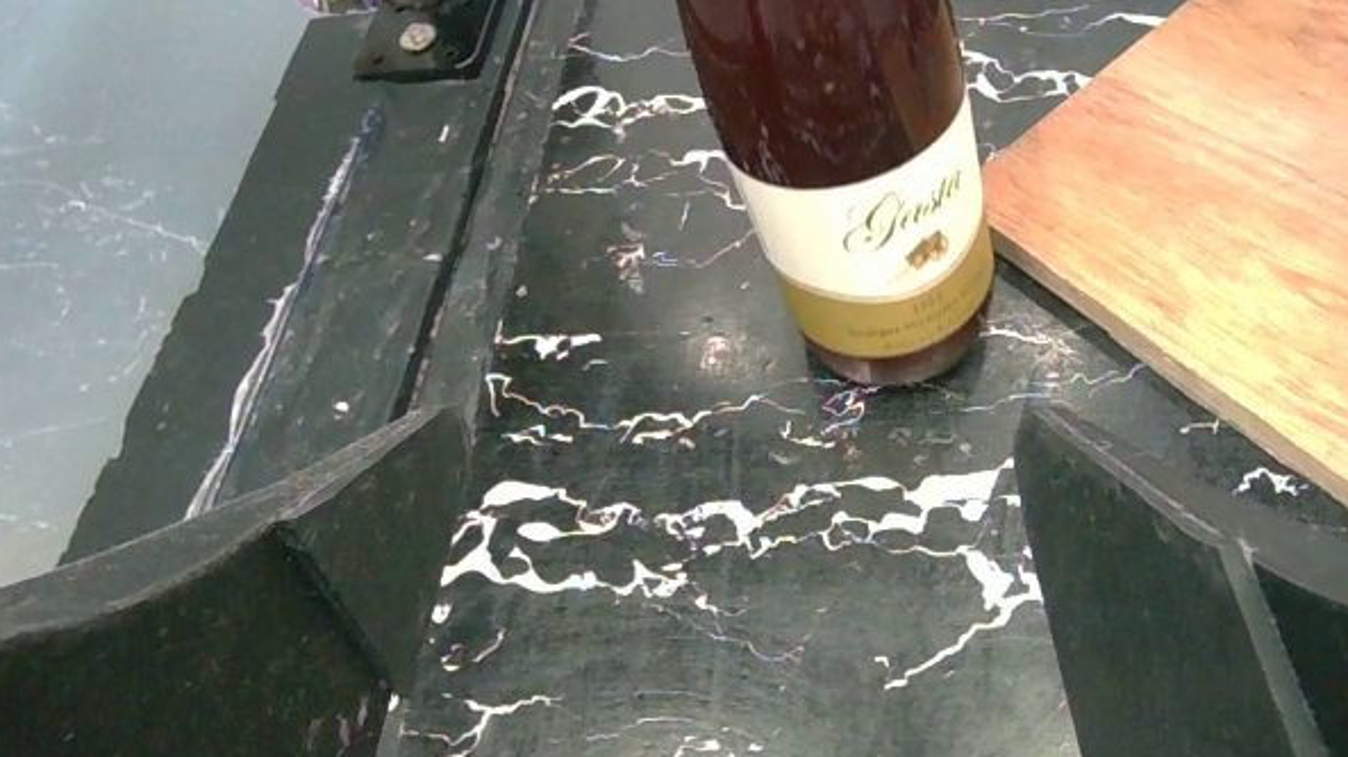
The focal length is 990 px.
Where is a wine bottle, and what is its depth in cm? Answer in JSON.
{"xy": [812, 3], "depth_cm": 24.4}
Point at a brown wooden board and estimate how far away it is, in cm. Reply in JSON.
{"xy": [1321, 173], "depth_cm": 36.5}
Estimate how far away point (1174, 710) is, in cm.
9.6
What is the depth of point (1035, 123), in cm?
41.9
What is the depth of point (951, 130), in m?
0.28
